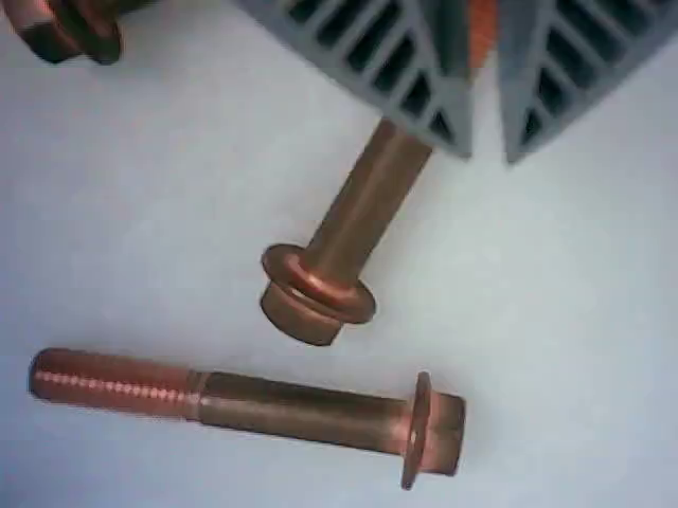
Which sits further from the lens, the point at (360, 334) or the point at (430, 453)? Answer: The point at (360, 334).
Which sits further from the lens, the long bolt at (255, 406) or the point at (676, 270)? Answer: The point at (676, 270).
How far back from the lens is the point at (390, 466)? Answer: Roughly 15.6 centimetres.
